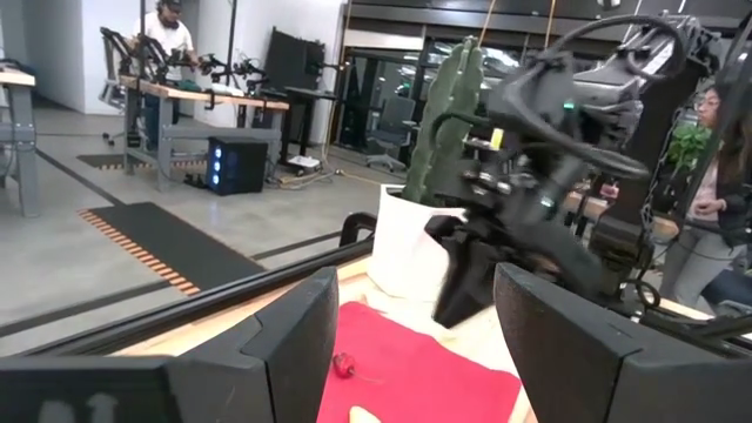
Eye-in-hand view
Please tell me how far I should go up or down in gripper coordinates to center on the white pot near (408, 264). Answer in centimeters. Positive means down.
19.7
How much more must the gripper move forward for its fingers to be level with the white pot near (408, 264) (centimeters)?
39.1
